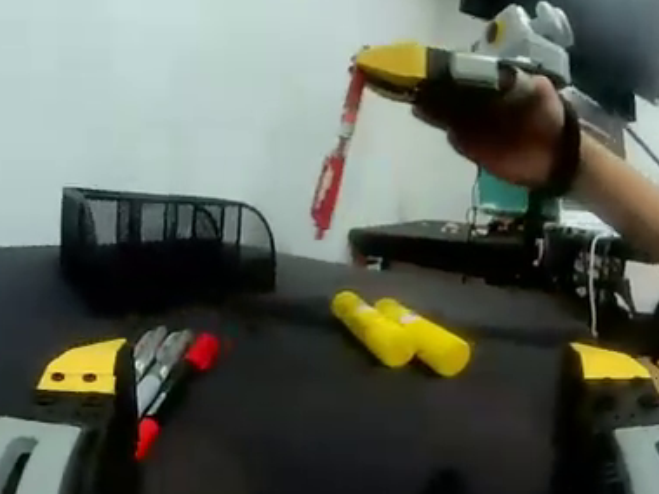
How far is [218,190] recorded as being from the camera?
2.501 ft

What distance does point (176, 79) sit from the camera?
60.1 centimetres

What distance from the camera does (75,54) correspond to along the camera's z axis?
0.41 metres

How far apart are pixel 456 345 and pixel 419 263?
1034 millimetres

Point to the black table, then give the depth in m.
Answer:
[301, 446], 0.162 m

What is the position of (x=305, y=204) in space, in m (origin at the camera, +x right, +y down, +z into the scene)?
(-0.070, -0.122, 1.054)

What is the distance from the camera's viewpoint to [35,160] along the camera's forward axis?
402 millimetres

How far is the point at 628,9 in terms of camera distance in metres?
0.44

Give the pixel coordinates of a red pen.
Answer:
(338,157)

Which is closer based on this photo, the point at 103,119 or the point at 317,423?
the point at 317,423

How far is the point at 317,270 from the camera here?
22.74 inches

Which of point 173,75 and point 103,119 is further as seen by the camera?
point 173,75

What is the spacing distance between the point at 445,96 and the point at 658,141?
1.99 m

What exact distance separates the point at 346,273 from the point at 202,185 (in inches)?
14.28

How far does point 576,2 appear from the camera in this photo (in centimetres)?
43.1

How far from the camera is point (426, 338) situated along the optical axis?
0.26 metres

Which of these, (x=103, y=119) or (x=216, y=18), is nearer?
(x=103, y=119)

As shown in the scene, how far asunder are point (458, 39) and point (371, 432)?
7.924 feet

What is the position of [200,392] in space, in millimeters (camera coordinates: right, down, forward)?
(-75, 88, 196)

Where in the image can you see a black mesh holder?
(164, 240)
